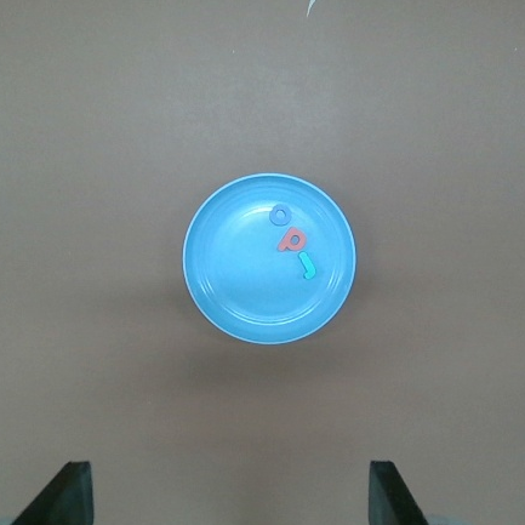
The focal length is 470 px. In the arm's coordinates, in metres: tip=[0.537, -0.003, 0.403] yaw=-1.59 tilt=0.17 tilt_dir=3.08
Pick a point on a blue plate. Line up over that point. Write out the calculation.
Blue plate: at (270, 245)
Spot straight below the gripper: (255, 260)
Gap right in the picture ≈ 0.018 m
Gap up in the picture ≈ 0.018 m
Picture right, in the arm's axes = (cos(yaw), sin(yaw)) = (cos(-1.59), sin(-1.59)) = (-0.019, -1.000)
Picture up, in the arm's axes = (-sin(yaw), cos(yaw)) = (1.000, -0.019)
Move = gap right * picture right + gap up * picture up = 0.018 * (-0.019, -1.000) + 0.018 * (1.000, -0.019) = (0.018, -0.018) m
Goal = tip + move = (0.537, -0.003) + (0.018, -0.018) = (0.555, -0.021) m
Distance to move = sqrt(0.018^2 + (-0.018)^2) = 0.025 m
Lined up before moving (within 0.02 m)? 0.025 >= 0.02, so no
